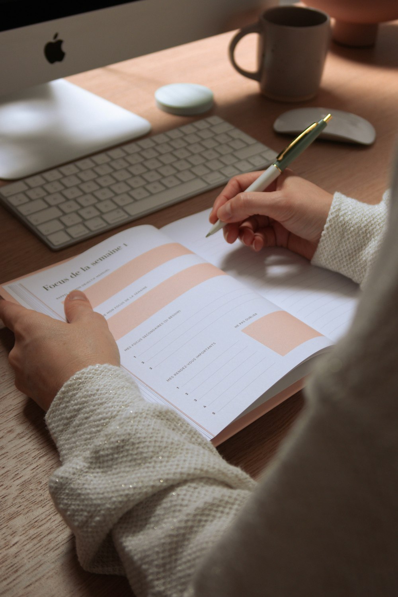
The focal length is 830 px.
<question>Give me the direct distance from the magic mouse @ (333, 129) to the ceramic mug @ (287, 51). Use inches.</question>
<answer>About 4.3 inches</answer>
<question>Give me the direct distance from the point at (338, 473) to the pen @ (282, 162). Use inches.</question>
<answer>About 15.0 inches</answer>
<question>Give me the direct distance from the point at (171, 159) to the point at (375, 459). Use inches.</question>
<answer>About 18.4 inches</answer>
<question>How much more distant from the viewpoint is the ceramic mug @ (287, 51) than the point at (338, 473)? Use inches.</question>
<answer>About 19.4 inches</answer>
<question>Let me know whether the pen @ (282, 162) is farther from the camera than 20 inches. Reply YES or NO.</question>
<answer>YES</answer>
<question>the point at (375, 459) further from lens than the magic mouse @ (333, 129)
Reply YES or NO.</question>
<answer>NO</answer>
<question>From where this photo was taken, how far away is the point at (171, 159)? Use inches.</question>
<answer>About 30.5 inches</answer>
<question>Depth to the point at (141, 202), please. Use inches.</question>
<answer>About 28.5 inches</answer>
